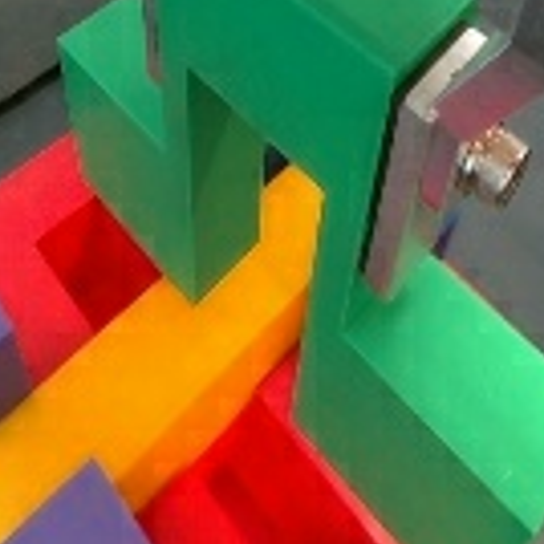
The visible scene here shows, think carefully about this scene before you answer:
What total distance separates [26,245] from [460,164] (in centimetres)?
20.8

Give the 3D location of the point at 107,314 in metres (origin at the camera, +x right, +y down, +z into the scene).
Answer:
(-0.080, 0.016, 0.305)

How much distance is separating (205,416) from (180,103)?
0.097 m

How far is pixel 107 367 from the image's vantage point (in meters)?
0.211

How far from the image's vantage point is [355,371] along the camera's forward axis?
152 millimetres

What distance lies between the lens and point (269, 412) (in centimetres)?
24.3

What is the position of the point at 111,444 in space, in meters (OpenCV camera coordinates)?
(-0.051, 0.041, 0.198)

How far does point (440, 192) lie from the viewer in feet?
0.372

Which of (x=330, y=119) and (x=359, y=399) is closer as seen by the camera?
(x=330, y=119)

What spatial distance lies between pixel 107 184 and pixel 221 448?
0.095 meters

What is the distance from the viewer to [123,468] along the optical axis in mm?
195

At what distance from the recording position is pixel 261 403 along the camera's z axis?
246mm

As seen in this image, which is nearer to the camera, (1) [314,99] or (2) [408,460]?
(1) [314,99]

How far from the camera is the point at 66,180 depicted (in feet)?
0.934

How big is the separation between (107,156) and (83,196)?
3.37 inches

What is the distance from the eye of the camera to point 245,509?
27.3cm

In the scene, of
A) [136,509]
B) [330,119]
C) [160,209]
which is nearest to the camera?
[330,119]

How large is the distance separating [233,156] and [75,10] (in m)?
0.262

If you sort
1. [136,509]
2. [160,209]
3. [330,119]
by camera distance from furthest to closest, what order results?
[136,509], [160,209], [330,119]

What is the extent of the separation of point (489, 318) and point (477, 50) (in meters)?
0.061

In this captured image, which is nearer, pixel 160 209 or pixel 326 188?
pixel 326 188

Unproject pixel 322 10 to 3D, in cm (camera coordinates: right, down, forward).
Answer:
(0.9, -3.5, 11.4)

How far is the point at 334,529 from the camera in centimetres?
24.2
